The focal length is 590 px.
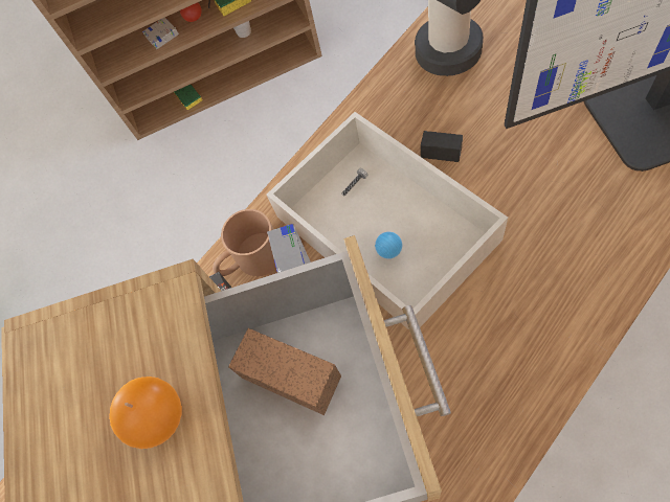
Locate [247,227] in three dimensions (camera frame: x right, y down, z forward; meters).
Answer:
(-0.141, -0.038, 0.951)

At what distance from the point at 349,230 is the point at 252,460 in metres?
0.415

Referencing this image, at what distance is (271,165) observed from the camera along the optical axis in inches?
79.98

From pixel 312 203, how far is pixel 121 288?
1.455ft

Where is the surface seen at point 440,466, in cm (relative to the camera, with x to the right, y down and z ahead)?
(13.9, 28.6, 79.3)

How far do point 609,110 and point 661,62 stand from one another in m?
0.145

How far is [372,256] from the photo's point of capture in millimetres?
931

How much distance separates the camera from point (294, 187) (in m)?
0.957

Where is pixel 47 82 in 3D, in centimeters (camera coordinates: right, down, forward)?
(-116.9, -68.8, 236.7)

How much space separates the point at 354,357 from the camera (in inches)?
27.28

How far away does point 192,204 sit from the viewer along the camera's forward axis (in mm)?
2013

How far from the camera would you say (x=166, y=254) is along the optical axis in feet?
6.379

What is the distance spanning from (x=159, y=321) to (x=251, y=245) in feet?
1.316

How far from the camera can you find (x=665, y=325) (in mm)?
1627

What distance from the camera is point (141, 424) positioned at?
484 mm

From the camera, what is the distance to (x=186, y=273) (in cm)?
59.6

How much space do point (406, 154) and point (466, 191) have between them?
0.112 m

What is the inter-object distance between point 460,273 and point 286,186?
30.0cm
